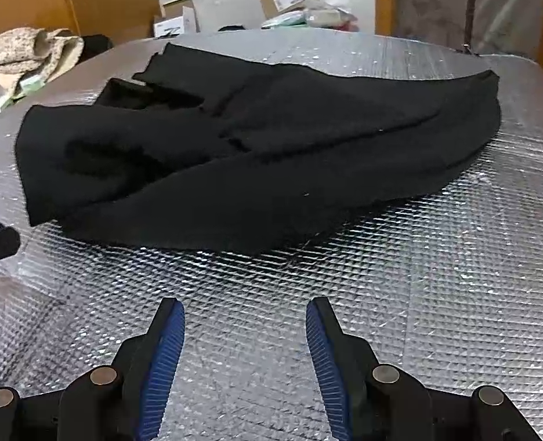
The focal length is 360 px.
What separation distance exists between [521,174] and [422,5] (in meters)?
1.47

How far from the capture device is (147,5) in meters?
1.28

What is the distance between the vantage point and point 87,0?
37.46 inches

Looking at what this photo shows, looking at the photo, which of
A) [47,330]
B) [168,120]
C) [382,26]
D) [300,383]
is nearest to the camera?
[300,383]

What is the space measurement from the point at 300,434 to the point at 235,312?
3.00 inches

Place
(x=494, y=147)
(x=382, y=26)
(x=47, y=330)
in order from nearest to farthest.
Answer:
(x=47, y=330) < (x=494, y=147) < (x=382, y=26)

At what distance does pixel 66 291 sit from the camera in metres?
0.21

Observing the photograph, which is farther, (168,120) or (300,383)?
(168,120)

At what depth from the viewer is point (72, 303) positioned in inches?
7.84

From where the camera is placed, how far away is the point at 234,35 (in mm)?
600

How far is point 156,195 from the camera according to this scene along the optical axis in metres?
0.20

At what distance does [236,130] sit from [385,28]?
4.262ft

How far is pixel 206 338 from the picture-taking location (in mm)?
180

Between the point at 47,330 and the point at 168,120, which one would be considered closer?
the point at 47,330

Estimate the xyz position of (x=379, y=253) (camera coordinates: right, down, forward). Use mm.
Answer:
(67, 21, 214)

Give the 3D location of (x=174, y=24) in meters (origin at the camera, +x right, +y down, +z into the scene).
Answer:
(-0.401, -0.831, 1.310)

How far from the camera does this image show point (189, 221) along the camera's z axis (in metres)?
0.20

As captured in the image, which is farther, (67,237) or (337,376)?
(67,237)

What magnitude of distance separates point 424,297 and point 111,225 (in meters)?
0.20

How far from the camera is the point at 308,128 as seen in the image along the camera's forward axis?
23.4 centimetres

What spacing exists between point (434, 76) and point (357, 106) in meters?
0.24

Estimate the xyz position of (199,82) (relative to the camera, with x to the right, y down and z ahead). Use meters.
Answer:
(-0.057, -0.112, 0.271)

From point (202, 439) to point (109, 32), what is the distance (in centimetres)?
138.3
